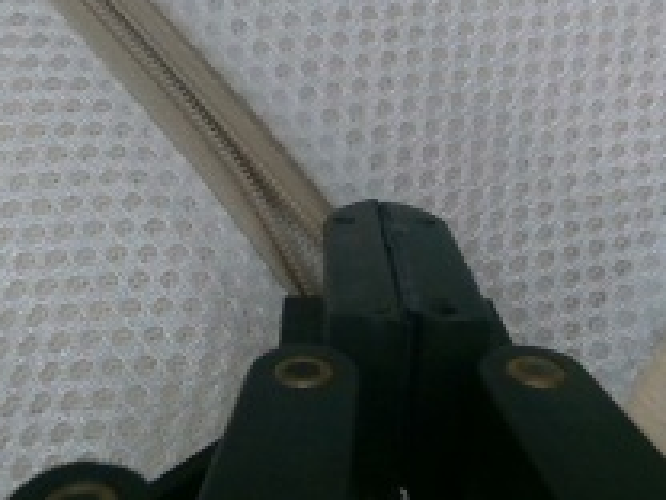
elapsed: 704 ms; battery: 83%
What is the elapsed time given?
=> 704 ms
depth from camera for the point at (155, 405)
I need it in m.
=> 0.094 m
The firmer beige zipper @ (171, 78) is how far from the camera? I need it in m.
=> 0.111 m
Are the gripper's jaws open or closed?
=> They are closed.
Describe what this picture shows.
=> A black gripper with brass-coloured pivots is in front of white mesh fabric with a beige strip running diagonally across it.
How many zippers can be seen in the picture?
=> There is one zipper.
